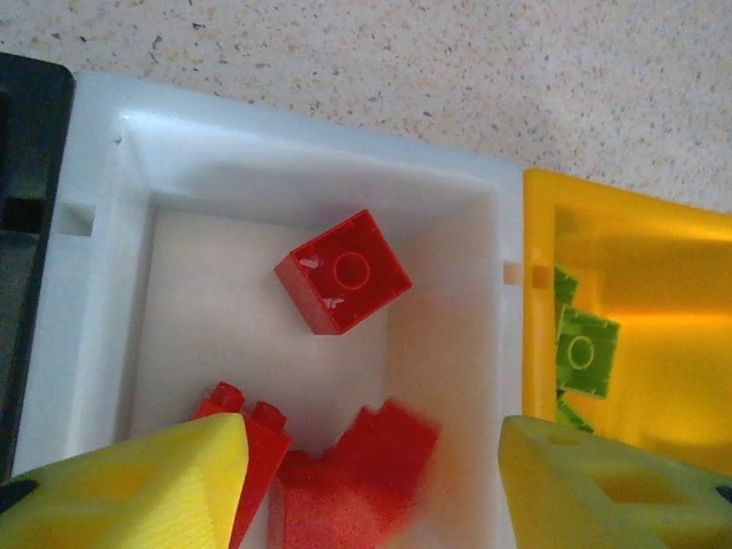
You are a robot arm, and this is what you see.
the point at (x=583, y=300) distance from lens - 9 inches
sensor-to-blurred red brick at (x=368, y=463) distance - 6 inches
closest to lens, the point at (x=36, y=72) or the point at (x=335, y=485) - the point at (x=36, y=72)
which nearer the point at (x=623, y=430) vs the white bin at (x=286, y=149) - the white bin at (x=286, y=149)
